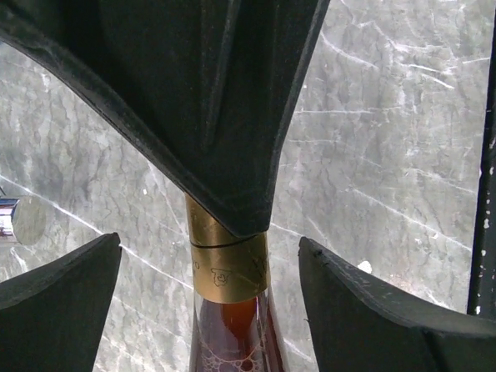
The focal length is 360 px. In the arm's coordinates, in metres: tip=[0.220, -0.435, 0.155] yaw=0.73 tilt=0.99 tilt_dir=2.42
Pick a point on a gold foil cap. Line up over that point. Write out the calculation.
Gold foil cap: at (230, 258)
Spot straight below the gripper: (208, 244)
Offset right in the picture ≈ 0.013 m
Offset up in the picture ≈ -0.004 m
Picture right, in the arm's axes = (cos(yaw), sin(yaw)) = (cos(0.73), sin(0.73)) = (0.745, 0.667)
Picture up, in the arm's axes = (-sin(yaw), cos(yaw)) = (-0.667, 0.745)
Move = offset right × picture right + offset up × picture up = 0.013 × (0.745, 0.667) + (-0.004) × (-0.667, 0.745) = (0.012, 0.006) m
Goal = tip + move = (0.220, -0.435) + (0.012, 0.006) = (0.232, -0.429) m
Length of the move = √(0.012² + 0.006²) = 0.013 m
Lined up already (within 0.02 m)? 0.013 < 0.02, so yes
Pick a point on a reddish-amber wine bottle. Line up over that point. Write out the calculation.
Reddish-amber wine bottle: at (237, 360)
Spot straight below the gripper: (208, 244)
Offset right in the picture ≈ 0.014 m
Offset up in the picture ≈ -0.043 m
Picture right, in the arm's axes = (cos(yaw), sin(yaw)) = (cos(0.73), sin(0.73)) = (0.745, 0.667)
Picture up, in the arm's axes = (-sin(yaw), cos(yaw)) = (-0.667, 0.745)
Move = offset right × picture right + offset up × picture up = 0.014 × (0.745, 0.667) + (-0.043) × (-0.667, 0.745) = (0.039, -0.023) m
Goal = tip + move = (0.220, -0.435) + (0.039, -0.023) = (0.259, -0.458) m
Length of the move = √(0.039² + (-0.023)²) = 0.045 m
Lined up already (within 0.02 m)? 0.045 ≥ 0.02, so no
